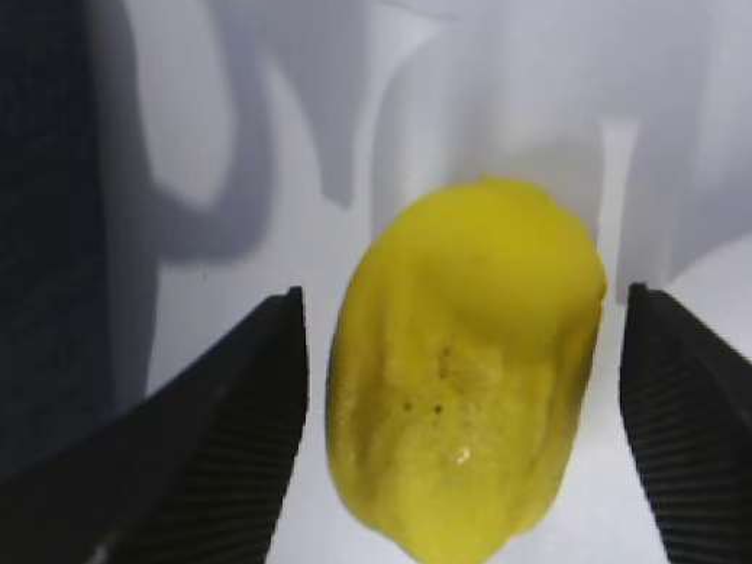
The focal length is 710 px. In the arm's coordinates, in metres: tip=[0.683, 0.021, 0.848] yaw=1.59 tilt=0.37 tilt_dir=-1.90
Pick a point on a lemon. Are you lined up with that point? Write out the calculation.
Lemon: pixel (465, 392)
Spot straight below the gripper: (460, 340)
Gap right in the picture ≈ 0.007 m
Gap up in the picture ≈ 0.004 m
Picture right, in the arm's axes = (cos(yaw), sin(yaw)) = (cos(1.59), sin(1.59)) = (-0.019, 1.000)
Picture up, in the arm's axes = (-sin(yaw), cos(yaw)) = (-1.000, -0.019)
Move = gap right × picture right + gap up × picture up = 0.007 × (-0.019, 1.000) + 0.004 × (-1.000, -0.019) = (-0.004, 0.007) m
Goal = tip + move = (0.683, 0.021) + (-0.004, 0.007) = (0.679, 0.028) m
Length of the move = √((-0.004)² + 0.007²) = 0.008 m
Lined up (within 0.02 m)? 0.008 < 0.02, so yes
